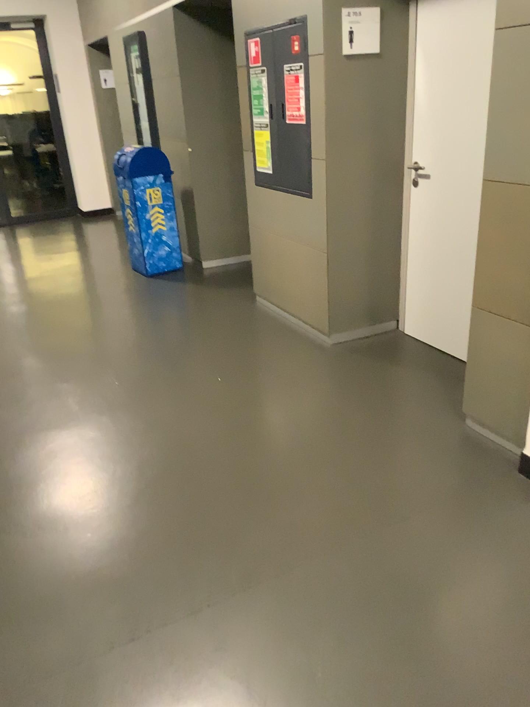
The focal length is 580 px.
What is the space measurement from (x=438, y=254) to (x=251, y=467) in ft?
5.30

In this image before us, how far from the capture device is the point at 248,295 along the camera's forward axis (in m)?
4.57

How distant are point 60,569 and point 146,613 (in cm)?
39

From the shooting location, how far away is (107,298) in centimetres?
472

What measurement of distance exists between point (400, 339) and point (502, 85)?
1773 mm

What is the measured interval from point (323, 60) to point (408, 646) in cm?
265

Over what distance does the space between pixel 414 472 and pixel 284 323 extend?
70.0 inches

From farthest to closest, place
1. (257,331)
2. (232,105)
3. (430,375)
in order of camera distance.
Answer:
(232,105)
(257,331)
(430,375)

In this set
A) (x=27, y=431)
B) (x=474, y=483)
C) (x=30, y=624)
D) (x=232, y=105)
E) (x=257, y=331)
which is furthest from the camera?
(x=232, y=105)

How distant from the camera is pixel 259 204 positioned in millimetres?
3932

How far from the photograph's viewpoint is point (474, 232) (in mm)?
2785

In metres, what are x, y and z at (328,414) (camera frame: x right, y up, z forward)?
(0.31, -0.33, 2.81)

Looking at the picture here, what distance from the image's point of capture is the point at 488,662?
5.16 ft

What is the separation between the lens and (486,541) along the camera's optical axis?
6.50 feet

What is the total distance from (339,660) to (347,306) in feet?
7.28

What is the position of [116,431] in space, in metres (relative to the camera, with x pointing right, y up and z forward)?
(-0.71, -0.41, 2.81)

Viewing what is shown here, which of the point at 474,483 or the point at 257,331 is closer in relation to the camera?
the point at 474,483

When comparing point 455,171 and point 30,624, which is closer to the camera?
point 30,624

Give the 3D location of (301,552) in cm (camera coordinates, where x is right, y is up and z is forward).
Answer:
(13, -70, 199)

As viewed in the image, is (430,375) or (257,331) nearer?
(430,375)

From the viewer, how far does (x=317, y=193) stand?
10.7 ft

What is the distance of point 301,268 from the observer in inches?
143

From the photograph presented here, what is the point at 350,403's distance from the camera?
289 cm
